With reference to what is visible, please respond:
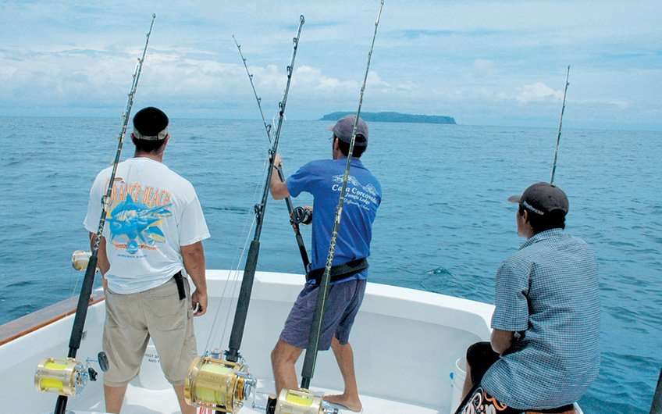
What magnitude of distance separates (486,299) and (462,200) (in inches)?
277

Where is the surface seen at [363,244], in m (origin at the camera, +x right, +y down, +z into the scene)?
(0.13, 0.15, 2.32)

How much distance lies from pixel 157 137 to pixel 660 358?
480 cm

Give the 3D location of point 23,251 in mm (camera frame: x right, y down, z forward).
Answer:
(-3972, 570, 7617)

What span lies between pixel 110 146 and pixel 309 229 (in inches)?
485

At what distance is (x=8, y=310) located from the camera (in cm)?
559

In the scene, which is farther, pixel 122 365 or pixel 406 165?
pixel 406 165

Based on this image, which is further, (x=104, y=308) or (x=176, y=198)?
(x=104, y=308)

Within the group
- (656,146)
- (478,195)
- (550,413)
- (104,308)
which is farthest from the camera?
(656,146)

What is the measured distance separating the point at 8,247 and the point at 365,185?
705cm

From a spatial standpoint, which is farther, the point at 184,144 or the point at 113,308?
the point at 184,144

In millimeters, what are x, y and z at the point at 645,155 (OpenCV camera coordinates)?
(14311, -2323, 26766)

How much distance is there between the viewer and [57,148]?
18844 millimetres

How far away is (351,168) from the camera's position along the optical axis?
231cm

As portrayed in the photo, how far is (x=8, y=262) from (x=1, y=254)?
1.39 feet

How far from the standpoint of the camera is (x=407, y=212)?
483 inches

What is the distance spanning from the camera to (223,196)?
1234cm

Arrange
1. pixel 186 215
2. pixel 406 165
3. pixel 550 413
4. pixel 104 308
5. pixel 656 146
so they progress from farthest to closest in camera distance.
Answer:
pixel 656 146
pixel 406 165
pixel 104 308
pixel 186 215
pixel 550 413

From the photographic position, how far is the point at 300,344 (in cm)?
230

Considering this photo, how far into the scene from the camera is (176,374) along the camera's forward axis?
2.12m

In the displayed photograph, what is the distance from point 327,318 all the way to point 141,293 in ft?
2.29

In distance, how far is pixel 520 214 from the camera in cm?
177

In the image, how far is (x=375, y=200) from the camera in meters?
2.33
